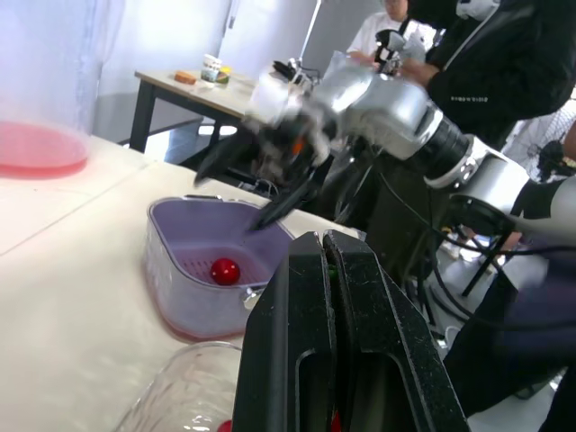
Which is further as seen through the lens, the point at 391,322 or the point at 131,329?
the point at 131,329

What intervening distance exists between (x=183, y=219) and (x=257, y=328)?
1.140 feet

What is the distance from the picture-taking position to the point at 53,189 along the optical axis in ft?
1.489

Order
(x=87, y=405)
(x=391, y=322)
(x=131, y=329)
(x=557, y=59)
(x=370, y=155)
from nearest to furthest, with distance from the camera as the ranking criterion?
1. (x=391, y=322)
2. (x=87, y=405)
3. (x=131, y=329)
4. (x=370, y=155)
5. (x=557, y=59)

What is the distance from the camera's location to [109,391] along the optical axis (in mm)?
244

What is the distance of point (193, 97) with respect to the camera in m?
1.240

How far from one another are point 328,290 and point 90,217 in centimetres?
43.7

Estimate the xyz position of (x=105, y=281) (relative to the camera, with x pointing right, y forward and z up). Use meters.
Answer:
(-0.179, 0.339, -0.058)

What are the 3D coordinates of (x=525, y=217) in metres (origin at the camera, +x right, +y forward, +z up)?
(0.218, 0.330, 0.003)

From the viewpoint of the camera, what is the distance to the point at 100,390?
24.3 cm

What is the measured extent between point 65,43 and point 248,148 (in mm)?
290

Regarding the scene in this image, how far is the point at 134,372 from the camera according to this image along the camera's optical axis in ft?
0.859

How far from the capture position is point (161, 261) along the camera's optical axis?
0.298 m

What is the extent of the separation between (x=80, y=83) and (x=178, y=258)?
0.278 meters

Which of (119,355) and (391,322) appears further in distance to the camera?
(119,355)

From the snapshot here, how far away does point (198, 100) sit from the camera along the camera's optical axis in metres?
1.243

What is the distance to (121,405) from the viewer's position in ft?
0.775

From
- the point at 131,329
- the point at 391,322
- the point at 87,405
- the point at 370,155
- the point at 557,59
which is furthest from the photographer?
the point at 557,59

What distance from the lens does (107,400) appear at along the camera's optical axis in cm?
23.7

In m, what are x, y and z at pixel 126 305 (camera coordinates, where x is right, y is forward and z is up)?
(-0.150, 0.320, -0.077)

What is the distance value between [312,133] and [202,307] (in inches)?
6.59

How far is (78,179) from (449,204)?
48.4 cm

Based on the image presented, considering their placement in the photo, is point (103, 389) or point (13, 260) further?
point (13, 260)
